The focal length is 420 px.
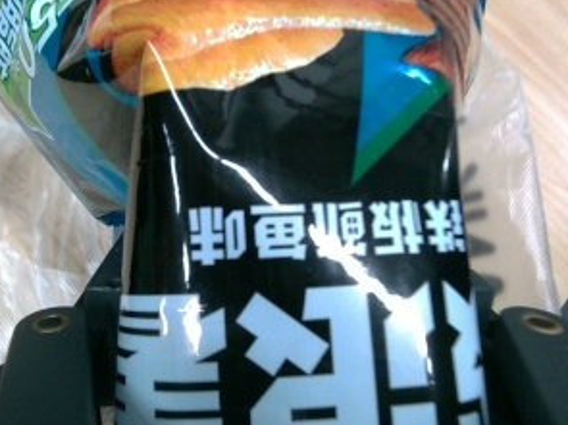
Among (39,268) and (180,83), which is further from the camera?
(39,268)

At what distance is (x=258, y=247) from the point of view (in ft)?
0.20

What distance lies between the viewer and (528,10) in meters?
0.35

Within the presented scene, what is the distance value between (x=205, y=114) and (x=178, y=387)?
41 millimetres

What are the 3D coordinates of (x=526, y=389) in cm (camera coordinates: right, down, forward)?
(3.5, 2.6, 6.5)

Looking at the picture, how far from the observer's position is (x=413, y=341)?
0.206 ft

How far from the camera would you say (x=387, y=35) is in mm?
67

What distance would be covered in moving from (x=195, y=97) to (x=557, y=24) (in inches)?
15.62

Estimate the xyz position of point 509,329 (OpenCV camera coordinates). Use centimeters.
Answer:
(3.8, 2.0, 7.6)

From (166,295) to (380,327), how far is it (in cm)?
3.1

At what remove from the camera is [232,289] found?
0.198ft

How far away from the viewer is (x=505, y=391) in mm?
72

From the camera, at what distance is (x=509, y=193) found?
20.2cm

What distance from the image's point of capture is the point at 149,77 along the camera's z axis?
0.06 m

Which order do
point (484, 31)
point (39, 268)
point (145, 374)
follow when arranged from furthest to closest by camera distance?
point (484, 31)
point (39, 268)
point (145, 374)

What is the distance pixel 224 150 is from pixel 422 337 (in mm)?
40

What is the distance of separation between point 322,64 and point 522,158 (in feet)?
0.57

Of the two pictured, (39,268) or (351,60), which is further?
(39,268)

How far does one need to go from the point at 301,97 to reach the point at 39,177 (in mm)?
190

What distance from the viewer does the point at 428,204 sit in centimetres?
6.6

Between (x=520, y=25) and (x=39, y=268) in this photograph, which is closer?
(x=39, y=268)

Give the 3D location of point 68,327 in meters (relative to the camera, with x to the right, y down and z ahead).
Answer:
(-0.038, 0.020, 0.070)

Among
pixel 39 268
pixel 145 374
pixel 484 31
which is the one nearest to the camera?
pixel 145 374
